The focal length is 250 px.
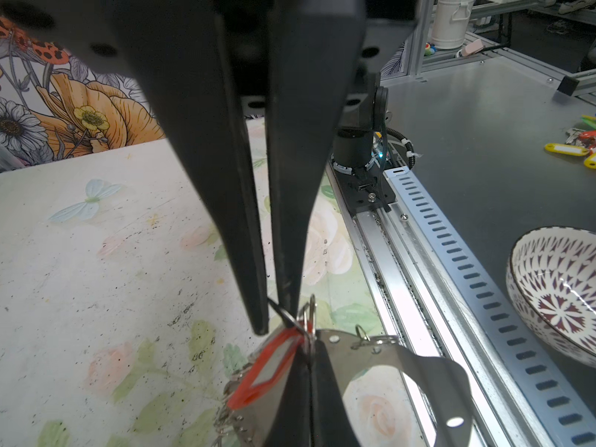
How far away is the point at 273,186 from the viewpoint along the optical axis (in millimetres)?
66

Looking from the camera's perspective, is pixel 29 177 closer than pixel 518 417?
No

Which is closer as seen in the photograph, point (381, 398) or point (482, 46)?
point (381, 398)

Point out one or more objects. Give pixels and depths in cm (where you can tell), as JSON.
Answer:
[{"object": "aluminium rail", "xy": [408, 271], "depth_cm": 28.5}, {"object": "keyring", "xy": [267, 371]}, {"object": "patterned bowl", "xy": [590, 302], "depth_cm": 21.1}]

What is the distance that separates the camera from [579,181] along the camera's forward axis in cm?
31.9

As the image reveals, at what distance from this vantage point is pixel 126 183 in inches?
19.12

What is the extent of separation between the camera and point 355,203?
13.93 inches

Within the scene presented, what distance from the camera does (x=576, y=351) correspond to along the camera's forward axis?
165 mm

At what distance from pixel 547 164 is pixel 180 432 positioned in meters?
0.55

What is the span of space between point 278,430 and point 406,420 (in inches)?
7.82

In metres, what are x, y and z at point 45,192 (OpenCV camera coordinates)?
(-0.483, -0.057, 0.508)

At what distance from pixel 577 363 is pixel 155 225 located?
509mm

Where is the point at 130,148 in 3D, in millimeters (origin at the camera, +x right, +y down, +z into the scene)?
(-366, -155, 569)

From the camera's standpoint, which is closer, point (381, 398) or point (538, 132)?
point (381, 398)

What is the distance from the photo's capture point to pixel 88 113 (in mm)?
600

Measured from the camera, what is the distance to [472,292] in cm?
25.6

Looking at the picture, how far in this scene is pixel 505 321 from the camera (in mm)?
234

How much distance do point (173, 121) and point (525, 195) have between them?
0.43m
